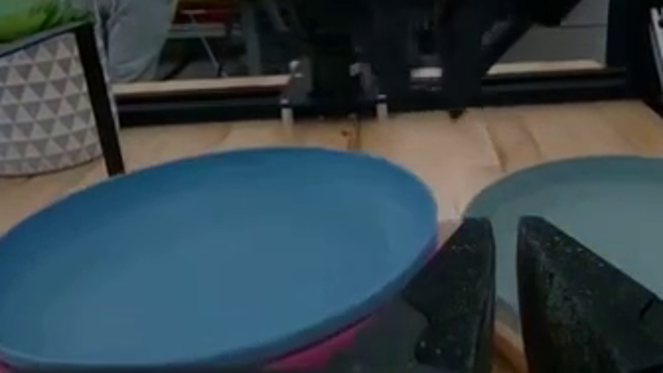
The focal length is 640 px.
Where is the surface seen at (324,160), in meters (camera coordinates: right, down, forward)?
(-0.002, -0.016, 0.386)

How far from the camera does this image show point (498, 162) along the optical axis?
0.594 m

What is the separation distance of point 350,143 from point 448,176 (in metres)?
0.137

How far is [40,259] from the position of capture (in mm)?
323

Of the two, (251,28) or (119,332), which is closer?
(119,332)

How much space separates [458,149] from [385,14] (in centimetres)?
37.5

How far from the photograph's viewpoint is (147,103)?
31.77 inches

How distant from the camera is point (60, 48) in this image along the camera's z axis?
644 millimetres

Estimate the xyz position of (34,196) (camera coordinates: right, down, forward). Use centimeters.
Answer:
(-25.9, 0.7, 62.9)

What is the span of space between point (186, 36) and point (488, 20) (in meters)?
2.908

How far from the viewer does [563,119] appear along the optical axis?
684mm

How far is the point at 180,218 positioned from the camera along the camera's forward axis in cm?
36.7

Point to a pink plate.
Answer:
(308, 356)

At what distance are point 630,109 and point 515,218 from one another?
0.430 meters

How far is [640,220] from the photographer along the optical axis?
0.356 meters

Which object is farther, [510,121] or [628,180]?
[510,121]

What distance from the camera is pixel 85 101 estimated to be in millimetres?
676

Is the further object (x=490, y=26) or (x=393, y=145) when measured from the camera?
(x=393, y=145)
